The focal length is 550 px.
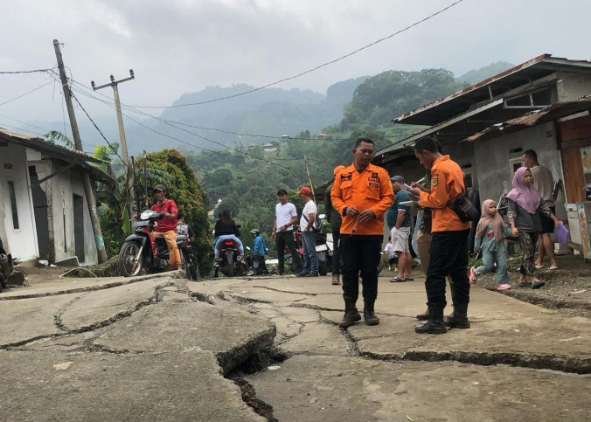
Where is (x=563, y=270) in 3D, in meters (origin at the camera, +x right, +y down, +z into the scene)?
(3.71, 0.82, 7.57)

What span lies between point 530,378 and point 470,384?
1.10ft

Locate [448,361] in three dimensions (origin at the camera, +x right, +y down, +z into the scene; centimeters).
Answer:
(96, 95, 344)

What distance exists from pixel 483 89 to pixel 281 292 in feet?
28.0

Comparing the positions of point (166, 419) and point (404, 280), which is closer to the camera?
point (166, 419)

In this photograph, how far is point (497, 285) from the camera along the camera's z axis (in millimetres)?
7193

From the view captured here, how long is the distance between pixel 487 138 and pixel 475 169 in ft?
3.80

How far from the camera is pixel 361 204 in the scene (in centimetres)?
470

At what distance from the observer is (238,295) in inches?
260

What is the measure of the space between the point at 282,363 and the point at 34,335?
69.1 inches

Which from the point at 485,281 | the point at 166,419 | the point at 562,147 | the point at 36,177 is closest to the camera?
the point at 166,419

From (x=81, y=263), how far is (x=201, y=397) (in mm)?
15137

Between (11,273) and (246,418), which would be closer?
(246,418)

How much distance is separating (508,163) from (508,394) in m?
9.46

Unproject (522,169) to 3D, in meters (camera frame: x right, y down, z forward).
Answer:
(2.73, -0.50, 6.58)

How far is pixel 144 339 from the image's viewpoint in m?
3.58

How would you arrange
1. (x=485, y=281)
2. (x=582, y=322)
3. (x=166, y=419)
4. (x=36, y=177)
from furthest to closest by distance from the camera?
(x=36, y=177) > (x=485, y=281) > (x=582, y=322) > (x=166, y=419)

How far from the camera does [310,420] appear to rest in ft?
8.57

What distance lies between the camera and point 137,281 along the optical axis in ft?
20.8

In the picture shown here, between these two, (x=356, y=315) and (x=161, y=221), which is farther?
(x=161, y=221)

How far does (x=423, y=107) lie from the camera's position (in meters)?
14.7

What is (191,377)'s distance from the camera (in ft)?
9.41

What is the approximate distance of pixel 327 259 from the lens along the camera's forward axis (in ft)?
36.3
